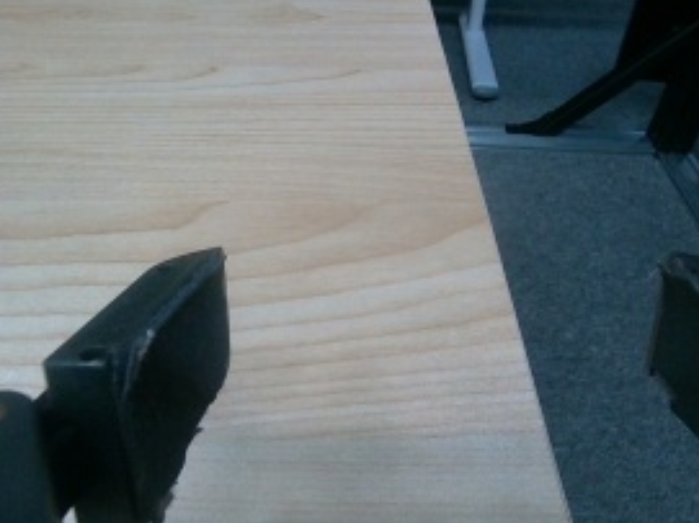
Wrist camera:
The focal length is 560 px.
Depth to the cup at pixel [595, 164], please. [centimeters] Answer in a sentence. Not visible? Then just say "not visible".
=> not visible
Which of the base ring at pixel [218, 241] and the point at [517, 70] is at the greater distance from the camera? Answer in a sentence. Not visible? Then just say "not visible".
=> not visible
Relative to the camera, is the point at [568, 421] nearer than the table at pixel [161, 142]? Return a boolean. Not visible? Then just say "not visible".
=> False.
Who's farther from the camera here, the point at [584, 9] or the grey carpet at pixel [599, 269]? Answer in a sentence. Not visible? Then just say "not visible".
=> As for the point at [584, 9] and the grey carpet at pixel [599, 269], the farther away is the point at [584, 9].
